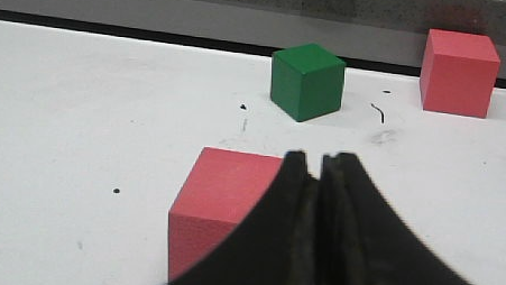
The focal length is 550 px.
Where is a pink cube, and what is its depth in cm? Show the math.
Pixel: (220, 209)
Opposite edges: (168, 268), (245, 153)
Apparent span = √((245 - 168)² + (268 - 153)²) = 138 px
Actual span ≈ 7.5 cm
Distance = focal length · actual span / apparent span = 550 · 7.5 / 138 = 29.9 cm
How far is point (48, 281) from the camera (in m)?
0.308
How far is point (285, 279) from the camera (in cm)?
7.0
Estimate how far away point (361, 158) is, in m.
0.445
